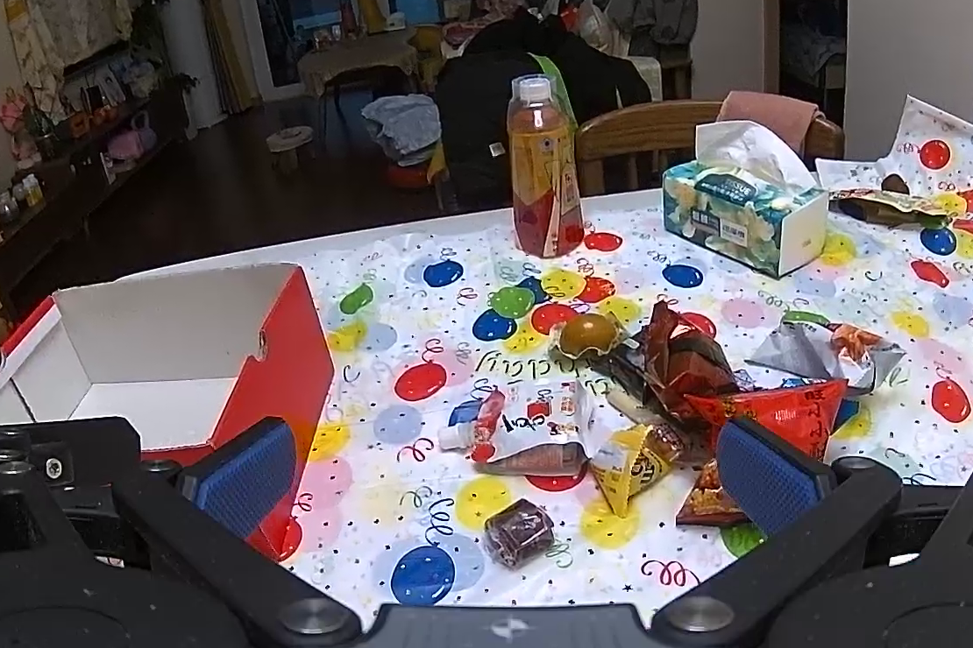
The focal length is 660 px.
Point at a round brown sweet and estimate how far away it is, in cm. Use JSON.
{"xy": [589, 332], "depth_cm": 51.7}
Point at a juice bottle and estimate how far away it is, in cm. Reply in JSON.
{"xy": [544, 168], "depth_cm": 63.6}
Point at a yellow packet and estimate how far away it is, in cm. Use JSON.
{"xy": [633, 466], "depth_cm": 38.0}
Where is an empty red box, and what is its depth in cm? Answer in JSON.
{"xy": [190, 374], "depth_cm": 55.1}
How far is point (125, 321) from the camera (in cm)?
52.7
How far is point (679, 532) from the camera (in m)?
0.363
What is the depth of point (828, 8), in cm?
342.6
